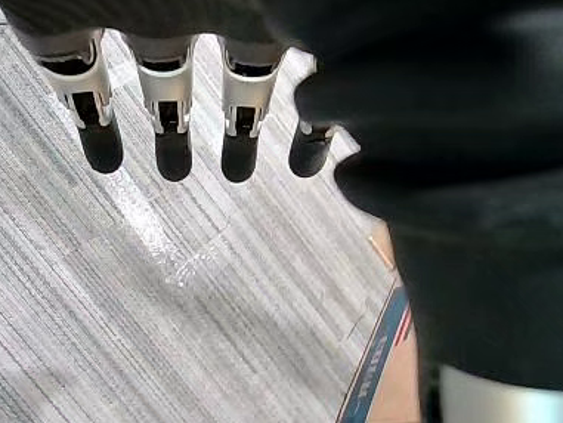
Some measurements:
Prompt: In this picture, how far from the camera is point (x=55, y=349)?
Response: 52.0 cm

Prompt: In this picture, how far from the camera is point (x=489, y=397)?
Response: 6.1 cm

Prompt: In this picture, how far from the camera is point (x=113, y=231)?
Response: 63.0 cm

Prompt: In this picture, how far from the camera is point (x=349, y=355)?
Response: 88.2 cm

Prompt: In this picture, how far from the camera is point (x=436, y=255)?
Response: 5.9 cm

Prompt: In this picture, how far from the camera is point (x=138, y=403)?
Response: 56.0 cm

